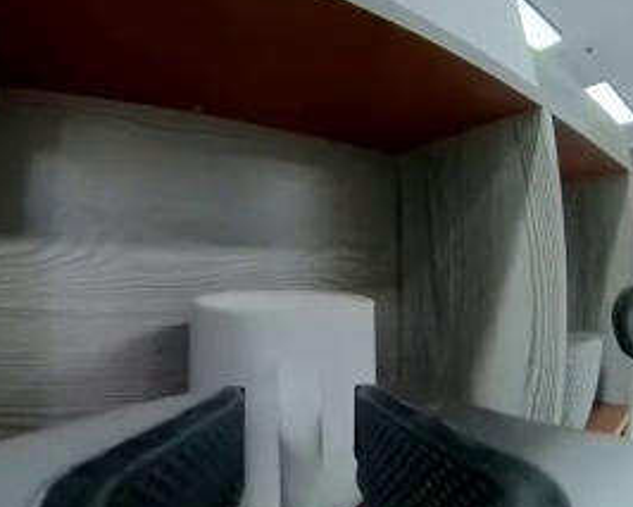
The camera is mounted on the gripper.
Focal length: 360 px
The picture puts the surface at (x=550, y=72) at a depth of 246.2 cm.
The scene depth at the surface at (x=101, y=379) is 18.0 cm.
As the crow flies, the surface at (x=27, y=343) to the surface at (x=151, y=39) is 16.7 cm.
